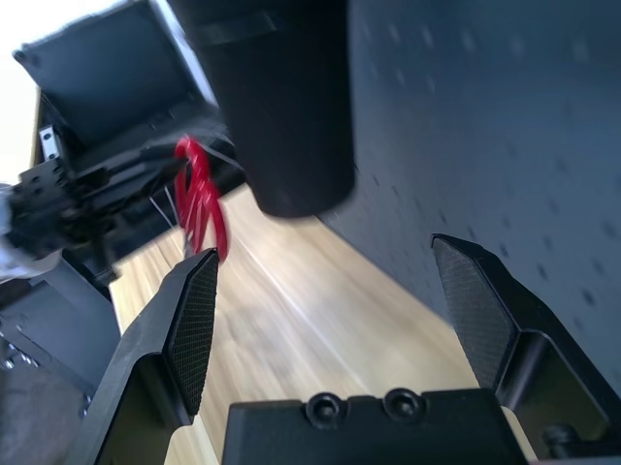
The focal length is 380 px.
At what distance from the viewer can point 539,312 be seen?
83 millimetres

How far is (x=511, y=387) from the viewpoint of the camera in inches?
3.43

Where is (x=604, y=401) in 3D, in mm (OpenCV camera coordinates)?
(51, 29, 65)

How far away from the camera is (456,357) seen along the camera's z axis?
1.100ft

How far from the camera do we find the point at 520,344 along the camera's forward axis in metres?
0.081

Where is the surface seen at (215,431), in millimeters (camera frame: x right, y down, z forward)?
(-83, 184, 350)

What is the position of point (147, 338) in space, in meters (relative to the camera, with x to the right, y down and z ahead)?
(-0.035, 0.024, 0.084)

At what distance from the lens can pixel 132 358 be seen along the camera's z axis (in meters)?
0.079

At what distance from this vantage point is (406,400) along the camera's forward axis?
0.065 metres

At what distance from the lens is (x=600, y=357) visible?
222 millimetres

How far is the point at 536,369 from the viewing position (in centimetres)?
8.2

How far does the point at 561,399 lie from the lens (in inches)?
2.90
